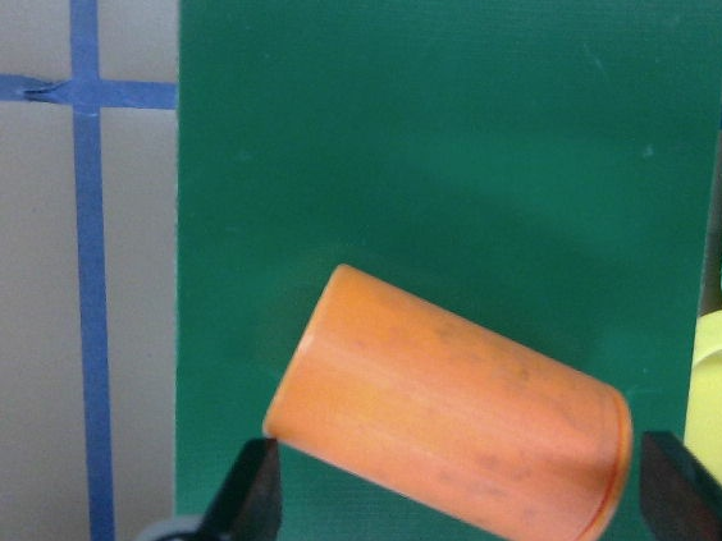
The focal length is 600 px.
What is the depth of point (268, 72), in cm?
15.8
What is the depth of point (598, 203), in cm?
16.6
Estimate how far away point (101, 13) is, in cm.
22.1
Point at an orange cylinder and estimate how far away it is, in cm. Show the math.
Pixel: (400, 392)
Opposite edges: (298, 346), (620, 493)
Apparent size = sqrt((620 - 298)^2 + (493 - 346)^2) = 354 px
True size: about 8.2 cm
Depth = focal length * true size / apparent size = 600 * 8.2 / 354 = 13.9 cm
